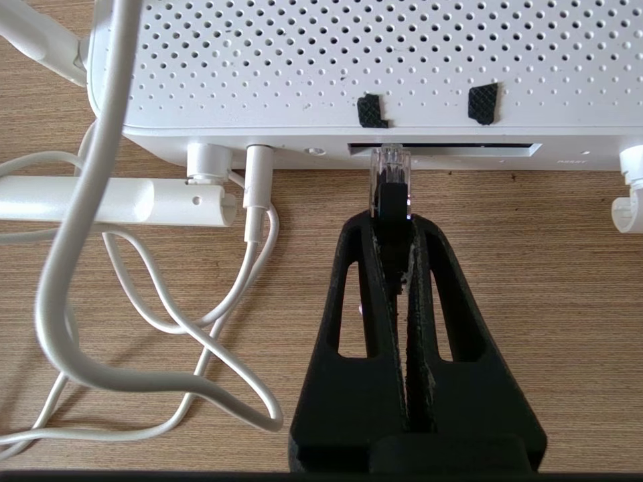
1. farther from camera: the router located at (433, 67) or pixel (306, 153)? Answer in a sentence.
Of the router located at (433, 67) and pixel (306, 153), the more remote from the camera is pixel (306, 153).
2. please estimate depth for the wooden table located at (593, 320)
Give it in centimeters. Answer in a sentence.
The distance from the camera to the wooden table located at (593, 320) is 13.2 cm.
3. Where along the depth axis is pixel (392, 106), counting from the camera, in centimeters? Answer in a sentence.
Pixel (392, 106) lies at roughly 12.0 cm from the camera.
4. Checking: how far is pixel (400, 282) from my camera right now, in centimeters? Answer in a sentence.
Pixel (400, 282) has a depth from the camera of 11.9 cm.
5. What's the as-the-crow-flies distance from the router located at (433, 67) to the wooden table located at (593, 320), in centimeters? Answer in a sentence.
The segment joining the router located at (433, 67) and the wooden table located at (593, 320) has a length of 9.4 cm.
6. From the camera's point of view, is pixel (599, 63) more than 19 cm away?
no
